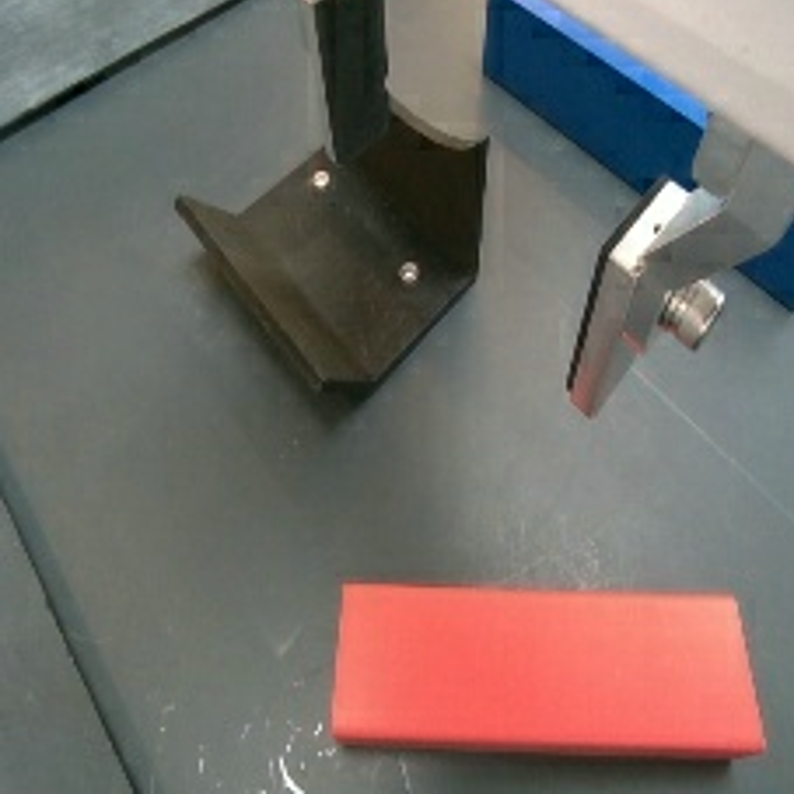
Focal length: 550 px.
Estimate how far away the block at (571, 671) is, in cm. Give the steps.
Real size ≈ 14.8 cm
Opposite edges: (338, 663), (751, 678)
Size in the image = sqrt((751 - 338)^2 + (678 - 663)^2) = 413 px
Depth = focal length * real size / size in the image = 550 * 14.8 / 413 = 19.7 cm
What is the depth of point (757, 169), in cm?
8.2
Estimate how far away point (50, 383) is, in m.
0.274
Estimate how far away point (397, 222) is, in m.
0.312
